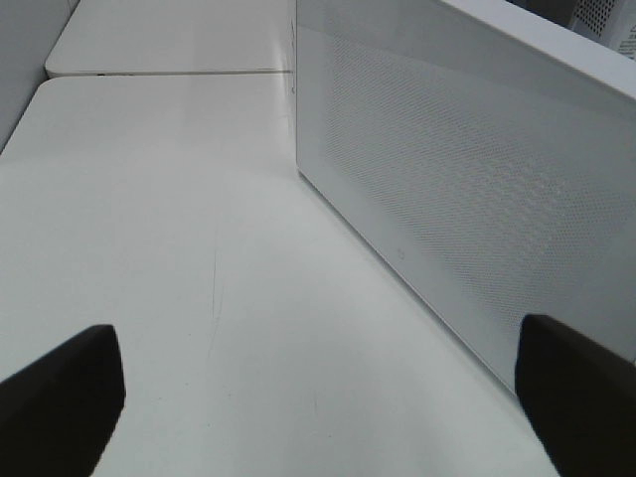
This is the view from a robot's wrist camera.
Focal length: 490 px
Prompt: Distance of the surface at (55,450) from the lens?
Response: ~0.092 m

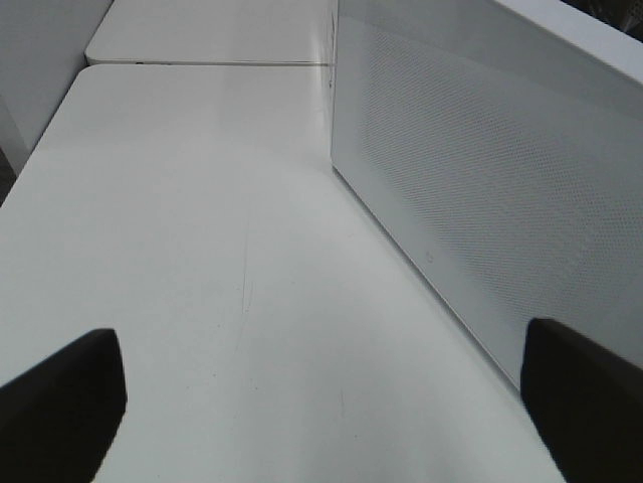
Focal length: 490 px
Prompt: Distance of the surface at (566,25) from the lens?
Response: ~0.257 m

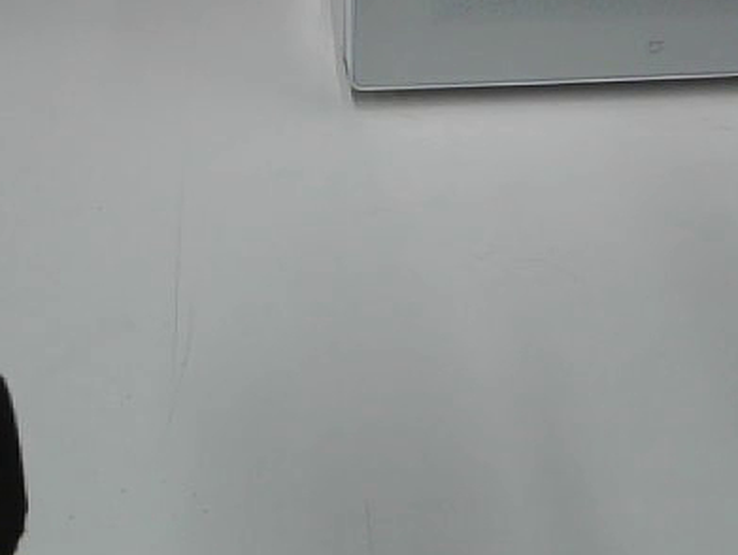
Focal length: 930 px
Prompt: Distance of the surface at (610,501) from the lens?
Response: ~0.405 m

